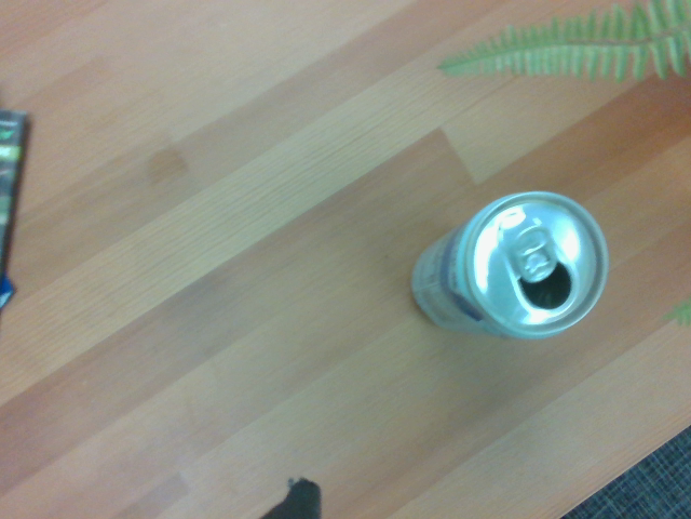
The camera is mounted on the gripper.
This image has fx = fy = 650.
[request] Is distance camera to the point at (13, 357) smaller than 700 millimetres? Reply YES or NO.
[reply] YES
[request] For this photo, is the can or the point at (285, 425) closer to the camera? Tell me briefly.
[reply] It looks like the can is nearer.
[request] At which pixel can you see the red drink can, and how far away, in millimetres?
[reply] No red drink can in view, so I can't say.
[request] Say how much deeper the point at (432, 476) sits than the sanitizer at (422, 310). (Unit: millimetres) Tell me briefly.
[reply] I can't tell, because I don't see any sanitizer.
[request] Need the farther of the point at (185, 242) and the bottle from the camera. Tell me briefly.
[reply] I don't see the bottle anywhere in the frame.
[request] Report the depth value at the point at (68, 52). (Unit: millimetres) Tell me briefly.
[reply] Roughly 375 millimetres from the viewpoint.
